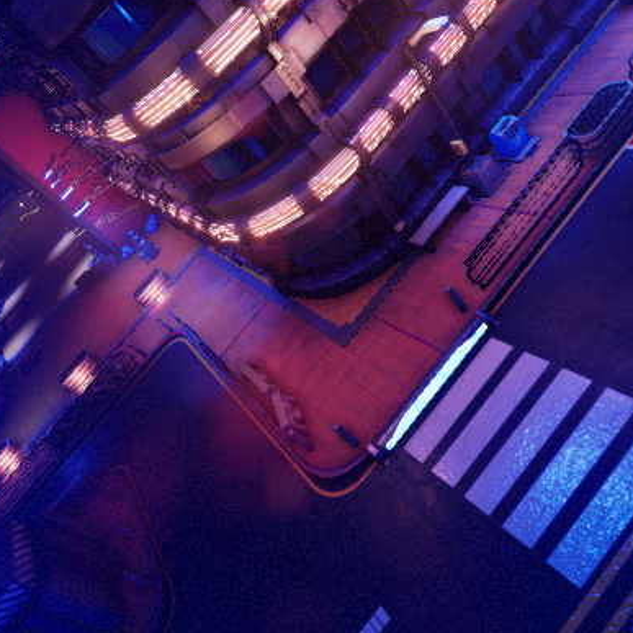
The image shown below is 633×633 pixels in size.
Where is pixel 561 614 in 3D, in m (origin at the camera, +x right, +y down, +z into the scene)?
(4.39, 5.38, 10.26)

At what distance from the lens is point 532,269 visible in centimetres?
1515

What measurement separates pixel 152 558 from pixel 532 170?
17.4 m

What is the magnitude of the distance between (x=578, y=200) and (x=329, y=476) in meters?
10.5

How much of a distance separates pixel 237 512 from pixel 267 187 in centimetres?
1000

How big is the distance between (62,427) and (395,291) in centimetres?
1792

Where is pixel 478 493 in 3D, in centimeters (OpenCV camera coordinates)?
(357, 394, 1239)

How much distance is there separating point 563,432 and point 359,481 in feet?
16.9

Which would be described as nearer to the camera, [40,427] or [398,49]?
[398,49]

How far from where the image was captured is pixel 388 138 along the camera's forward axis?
1657 cm

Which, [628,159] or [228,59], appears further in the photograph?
[628,159]

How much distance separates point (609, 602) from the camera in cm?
998

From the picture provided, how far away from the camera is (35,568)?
1550 cm

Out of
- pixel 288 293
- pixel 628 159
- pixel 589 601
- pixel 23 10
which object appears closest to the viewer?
pixel 589 601

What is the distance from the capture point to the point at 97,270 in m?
36.6

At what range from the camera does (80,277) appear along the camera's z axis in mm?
37079

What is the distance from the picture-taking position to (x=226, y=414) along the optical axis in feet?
63.4

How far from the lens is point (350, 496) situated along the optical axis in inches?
561

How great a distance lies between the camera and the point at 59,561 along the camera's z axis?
15.9 meters

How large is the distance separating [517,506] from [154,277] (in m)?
22.6

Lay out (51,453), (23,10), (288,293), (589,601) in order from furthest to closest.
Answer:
(51,453), (288,293), (23,10), (589,601)

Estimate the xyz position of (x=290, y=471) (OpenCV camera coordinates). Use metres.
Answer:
(-0.85, 4.63, 15.93)

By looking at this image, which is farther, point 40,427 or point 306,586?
point 40,427
